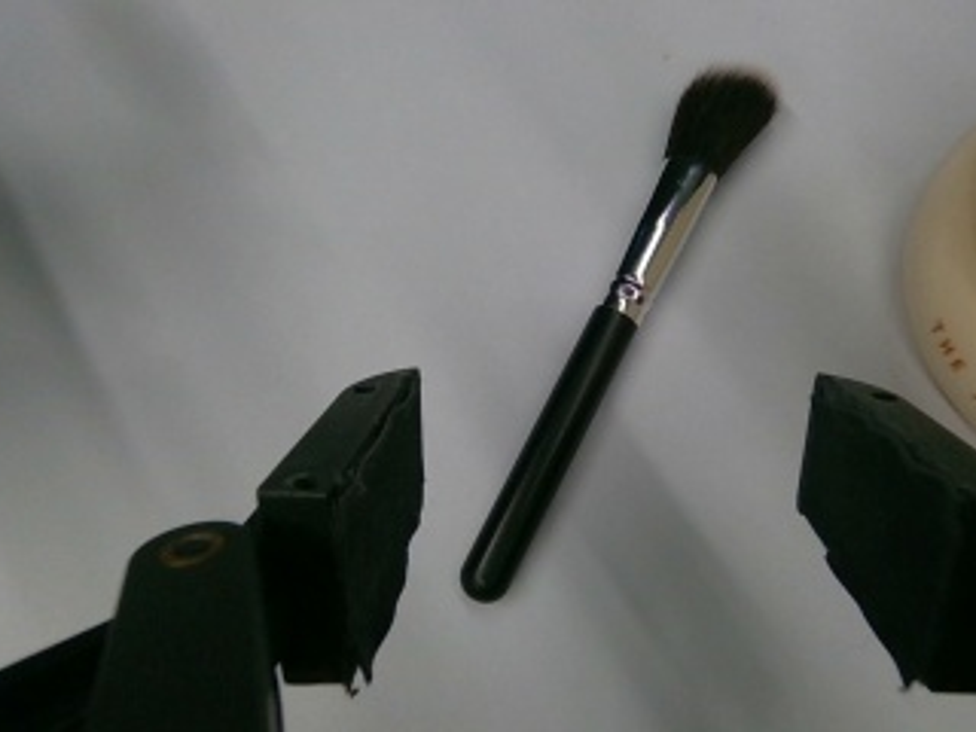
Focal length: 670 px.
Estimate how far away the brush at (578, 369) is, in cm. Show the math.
Real size ≈ 15.3 cm
Edge pixels: (461, 580), (746, 72)
Apparent size = √((746 − 461)² + (580 − 72)²) = 582 px
Depth = focal length × real size / apparent size = 670 × 15.3 / 582 = 17.6 cm
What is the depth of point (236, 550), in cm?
6.4
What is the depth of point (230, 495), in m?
0.169
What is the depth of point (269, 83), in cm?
20.5
